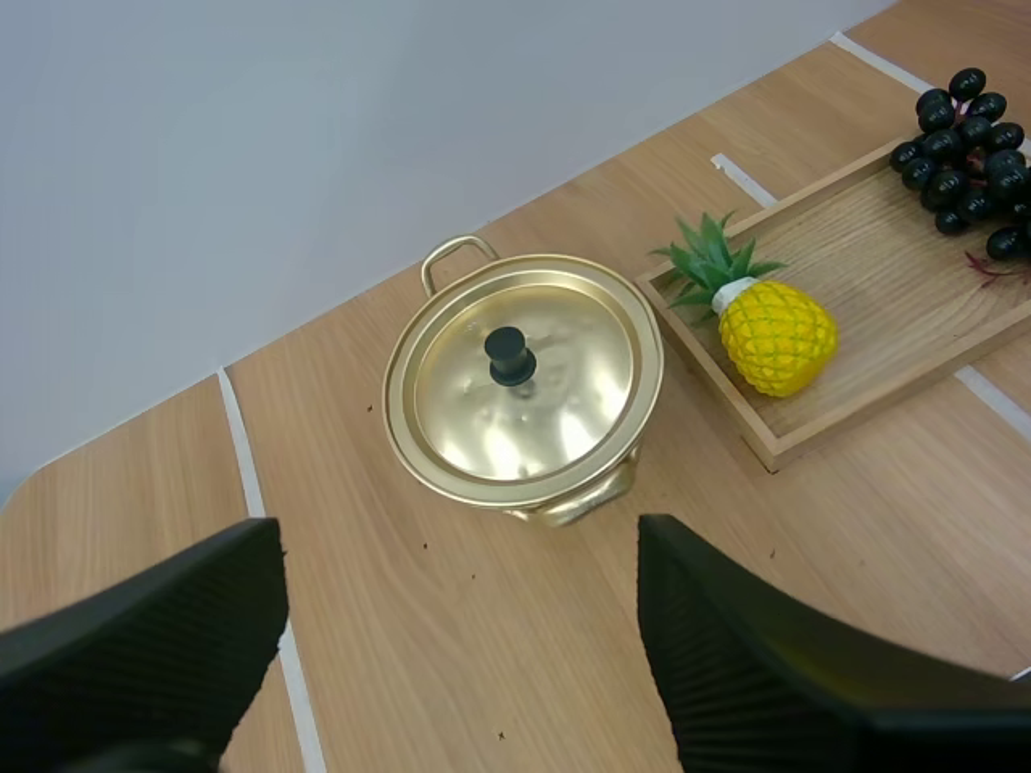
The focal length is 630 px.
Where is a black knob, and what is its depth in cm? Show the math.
Location: (513, 363)
Edges: (494, 330), (520, 382)
Apparent span = sqrt((520 - 494)^2 + (382 - 330)^2) = 58 px
Real span: about 3.3 cm
Depth = focal length * real span / apparent span = 630 * 3.3 / 58 = 35.8 cm
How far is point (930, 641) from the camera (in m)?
0.311
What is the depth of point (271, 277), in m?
0.490
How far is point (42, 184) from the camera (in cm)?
37.0
